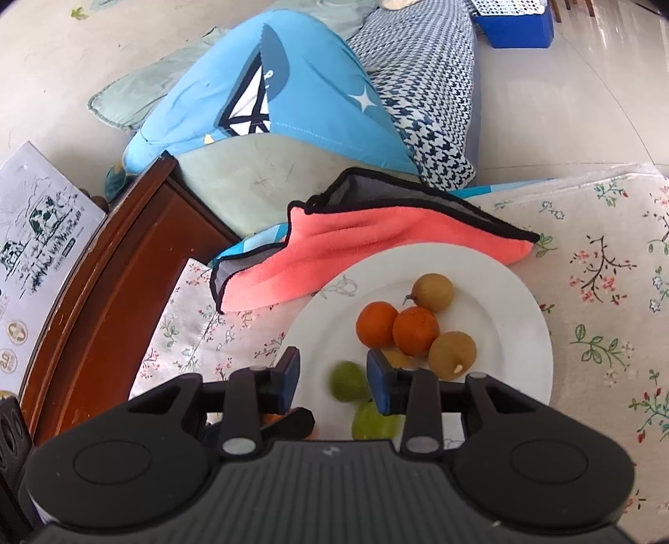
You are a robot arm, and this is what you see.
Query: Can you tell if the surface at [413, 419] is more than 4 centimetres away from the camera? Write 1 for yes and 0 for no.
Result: 1
